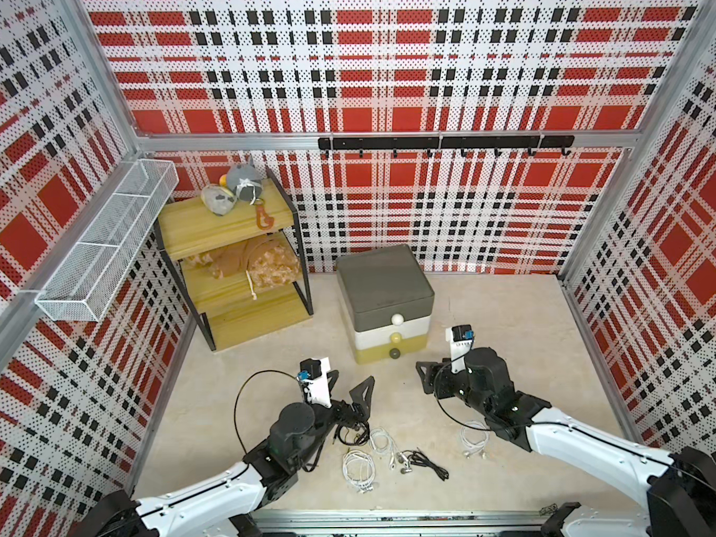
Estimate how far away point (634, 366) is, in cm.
98.0
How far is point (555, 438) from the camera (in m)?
0.56
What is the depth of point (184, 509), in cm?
48.4
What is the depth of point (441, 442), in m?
0.90
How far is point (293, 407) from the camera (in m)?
0.62
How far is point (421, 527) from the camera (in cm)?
78.9
